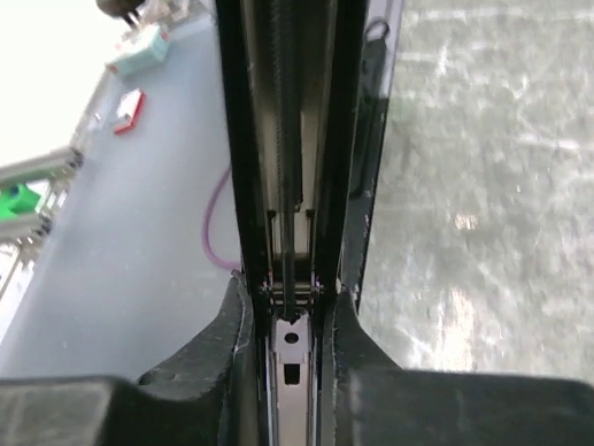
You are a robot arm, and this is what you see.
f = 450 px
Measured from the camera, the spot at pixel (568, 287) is 28.6 centimetres away.
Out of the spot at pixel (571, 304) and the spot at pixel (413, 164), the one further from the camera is the spot at pixel (413, 164).
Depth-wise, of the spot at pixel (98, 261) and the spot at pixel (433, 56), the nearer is the spot at pixel (433, 56).
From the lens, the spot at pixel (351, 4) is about 7.3 centimetres away.
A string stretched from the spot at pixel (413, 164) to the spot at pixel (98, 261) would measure 39.9 centimetres.
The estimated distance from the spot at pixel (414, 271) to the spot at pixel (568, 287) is 10.6 centimetres.
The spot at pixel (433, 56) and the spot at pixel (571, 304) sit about 27.9 centimetres from each other.
